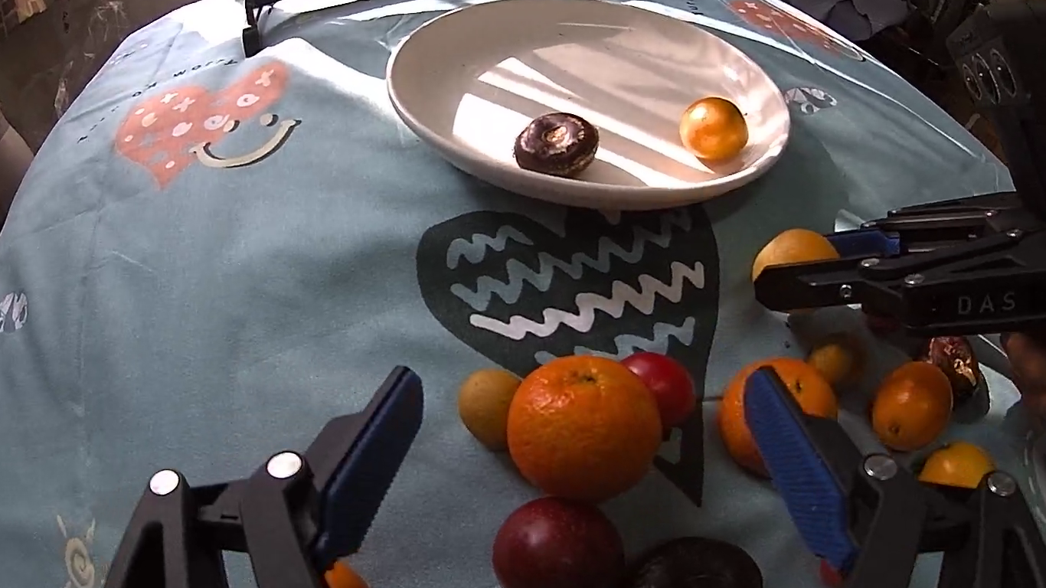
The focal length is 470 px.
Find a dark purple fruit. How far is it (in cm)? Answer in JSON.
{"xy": [557, 145], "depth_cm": 22.5}
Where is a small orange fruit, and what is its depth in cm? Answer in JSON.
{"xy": [712, 129], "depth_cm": 24.9}
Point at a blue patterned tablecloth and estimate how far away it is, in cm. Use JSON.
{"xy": [198, 279], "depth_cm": 17.3}
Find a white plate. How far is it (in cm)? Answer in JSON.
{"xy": [428, 94], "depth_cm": 26.8}
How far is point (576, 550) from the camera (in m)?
0.106
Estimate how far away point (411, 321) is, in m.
0.184
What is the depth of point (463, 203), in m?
0.228
